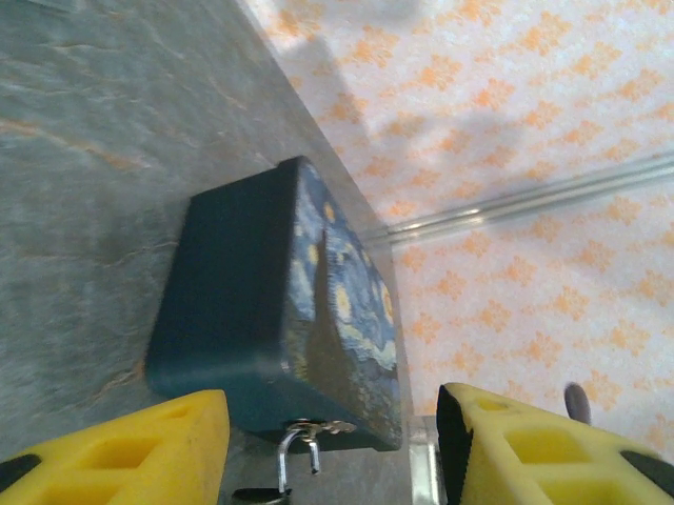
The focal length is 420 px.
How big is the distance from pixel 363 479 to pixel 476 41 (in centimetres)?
49.7

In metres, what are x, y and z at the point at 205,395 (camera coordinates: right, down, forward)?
(-0.026, 0.029, 0.086)

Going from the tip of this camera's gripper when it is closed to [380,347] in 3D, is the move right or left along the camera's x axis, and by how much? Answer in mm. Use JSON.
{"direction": "right", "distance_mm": 32}

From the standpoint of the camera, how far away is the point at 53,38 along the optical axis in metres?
0.18

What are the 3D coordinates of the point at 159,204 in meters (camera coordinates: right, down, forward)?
(-0.093, -0.026, 0.223)

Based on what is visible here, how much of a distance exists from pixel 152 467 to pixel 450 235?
0.81 m

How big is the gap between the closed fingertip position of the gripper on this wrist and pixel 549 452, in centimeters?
4.3

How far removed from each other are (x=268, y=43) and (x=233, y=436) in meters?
0.39

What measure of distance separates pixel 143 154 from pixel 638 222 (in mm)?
783

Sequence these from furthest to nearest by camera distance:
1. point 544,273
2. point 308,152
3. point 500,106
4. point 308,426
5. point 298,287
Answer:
point 544,273 > point 500,106 > point 308,152 > point 308,426 > point 298,287

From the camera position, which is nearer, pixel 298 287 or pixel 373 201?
pixel 298 287

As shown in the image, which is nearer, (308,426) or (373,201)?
(308,426)

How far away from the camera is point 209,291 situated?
0.637 ft

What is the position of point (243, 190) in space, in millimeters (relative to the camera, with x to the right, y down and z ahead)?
(-48, -34, 227)

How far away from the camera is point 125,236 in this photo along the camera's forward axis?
196 mm

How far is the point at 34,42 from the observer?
174 millimetres

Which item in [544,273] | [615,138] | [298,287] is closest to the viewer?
[298,287]

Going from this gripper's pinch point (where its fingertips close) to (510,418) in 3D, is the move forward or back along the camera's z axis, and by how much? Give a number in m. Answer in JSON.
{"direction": "back", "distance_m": 0.021}

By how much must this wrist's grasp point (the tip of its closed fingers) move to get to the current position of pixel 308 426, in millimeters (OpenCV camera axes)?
(-14, 57, 124)

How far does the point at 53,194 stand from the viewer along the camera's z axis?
6.54 inches

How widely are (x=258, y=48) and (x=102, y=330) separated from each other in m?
0.33

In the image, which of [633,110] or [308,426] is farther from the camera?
[633,110]

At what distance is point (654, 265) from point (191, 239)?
743 mm

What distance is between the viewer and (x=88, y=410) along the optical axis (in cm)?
16.0

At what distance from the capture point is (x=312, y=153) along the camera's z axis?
488mm

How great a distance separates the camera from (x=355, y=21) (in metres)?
0.45

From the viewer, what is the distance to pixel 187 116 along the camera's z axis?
0.876 ft
